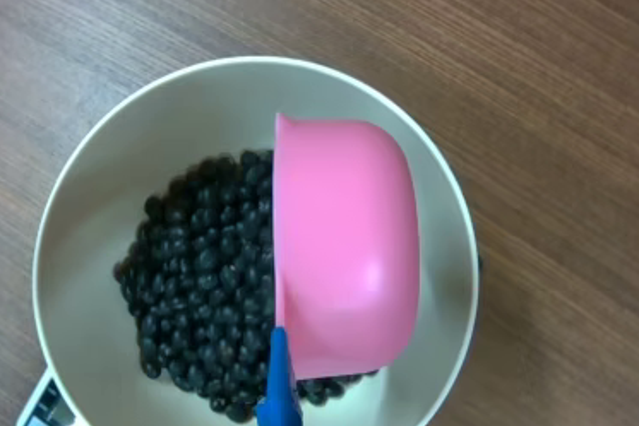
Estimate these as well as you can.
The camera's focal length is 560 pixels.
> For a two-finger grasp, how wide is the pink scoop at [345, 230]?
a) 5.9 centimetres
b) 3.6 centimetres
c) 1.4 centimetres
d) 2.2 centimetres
b
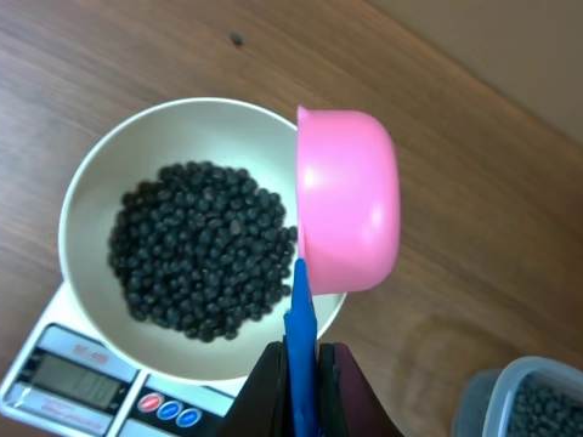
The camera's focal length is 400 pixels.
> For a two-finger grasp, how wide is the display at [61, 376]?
1.9 centimetres
